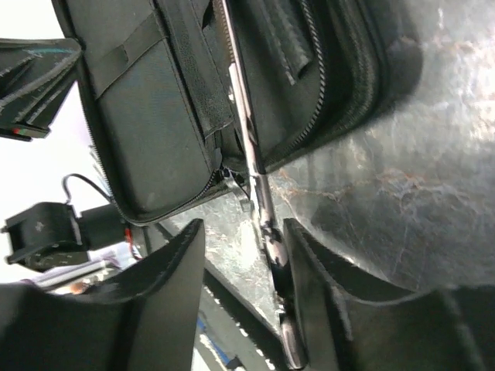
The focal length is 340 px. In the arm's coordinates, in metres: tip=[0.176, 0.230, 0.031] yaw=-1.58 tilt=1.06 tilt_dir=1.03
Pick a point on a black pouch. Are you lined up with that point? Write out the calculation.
Black pouch: pixel (154, 84)
Where the gripper would land if it went straight down: (286, 210)
Offset right in the picture: about -0.102 m
Offset up in the picture: about 0.049 m
Picture right, in the arm's axes = (cos(yaw), sin(yaw)) = (cos(-1.58), sin(-1.58)) = (-0.009, -1.000)
Picture up, in the arm's axes = (-sin(yaw), cos(yaw)) = (1.000, -0.009)
Move = offset right * picture right + offset up * picture up = -0.102 * (-0.009, -1.000) + 0.049 * (1.000, -0.009) = (0.050, 0.102) m
New position = tip + move = (0.176, 0.230) + (0.050, 0.102) = (0.226, 0.332) m
Distance to move = sqrt(0.050^2 + 0.102^2) = 0.114 m
Lined up (within 0.02 m)? 0.114 >= 0.02, so no
